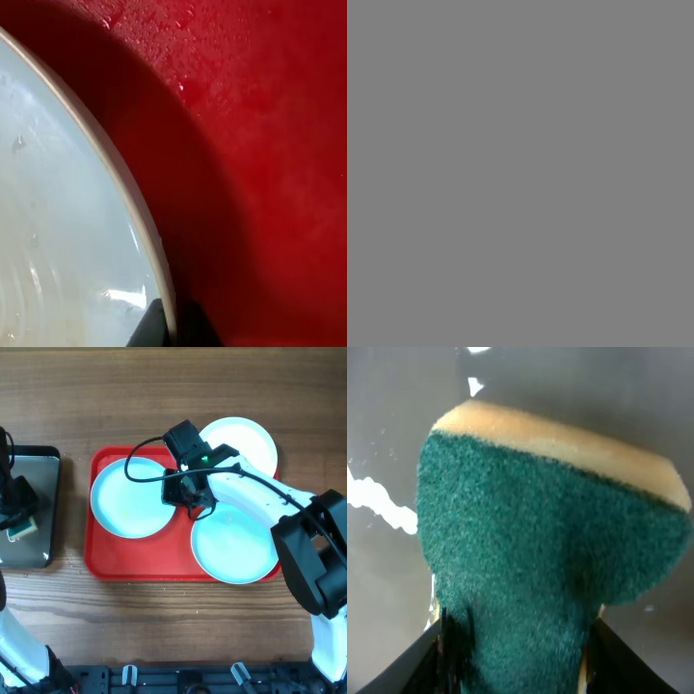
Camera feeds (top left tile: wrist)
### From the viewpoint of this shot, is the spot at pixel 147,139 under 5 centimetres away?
no

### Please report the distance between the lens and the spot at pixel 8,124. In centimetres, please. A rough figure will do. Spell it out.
ten centimetres

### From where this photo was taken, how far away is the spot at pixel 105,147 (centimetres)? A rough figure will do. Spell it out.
nine centimetres

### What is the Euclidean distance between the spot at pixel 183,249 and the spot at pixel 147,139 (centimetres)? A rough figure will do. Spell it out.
three centimetres

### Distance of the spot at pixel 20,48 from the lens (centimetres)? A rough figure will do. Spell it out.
nine centimetres

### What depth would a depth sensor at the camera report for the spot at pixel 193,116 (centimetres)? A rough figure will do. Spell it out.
nine centimetres

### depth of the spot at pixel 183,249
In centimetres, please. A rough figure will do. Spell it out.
nine centimetres

